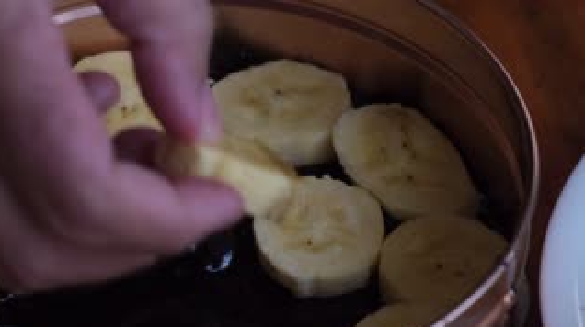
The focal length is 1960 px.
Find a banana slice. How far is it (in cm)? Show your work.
Location: (403, 162)
Opposite edges: (341, 118), (475, 210)
Apparent size = √((475 - 341)² + (210 - 118)²) = 163 px
True size ≈ 3.8 cm
Depth = focal length × true size / apparent size = 1960 × 3.8 / 163 = 45.7 cm
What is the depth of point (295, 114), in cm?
46.8
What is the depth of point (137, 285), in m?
0.43
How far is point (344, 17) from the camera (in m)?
0.47
